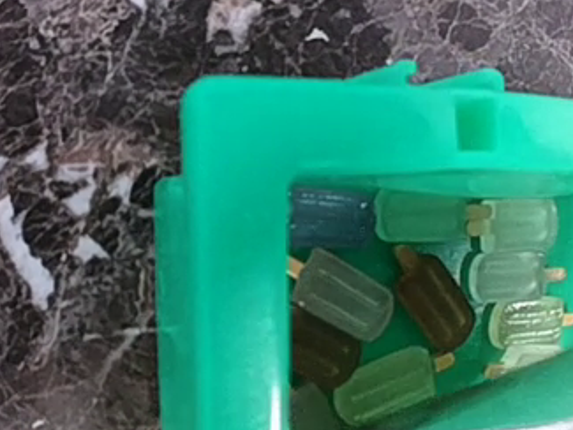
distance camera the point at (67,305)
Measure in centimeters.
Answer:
From where the picture was taken, the point at (67,305) is about 13 cm away.
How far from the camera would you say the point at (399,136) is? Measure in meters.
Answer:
The point at (399,136) lies at roughly 0.07 m from the camera.
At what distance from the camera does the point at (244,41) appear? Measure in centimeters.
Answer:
Relative to the camera, the point at (244,41) sits at a depth of 14 cm.
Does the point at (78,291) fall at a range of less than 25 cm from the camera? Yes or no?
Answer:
yes
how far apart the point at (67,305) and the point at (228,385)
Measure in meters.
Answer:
The real-world distance between the point at (67,305) and the point at (228,385) is approximately 0.08 m.
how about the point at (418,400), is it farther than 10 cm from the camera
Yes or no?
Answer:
yes
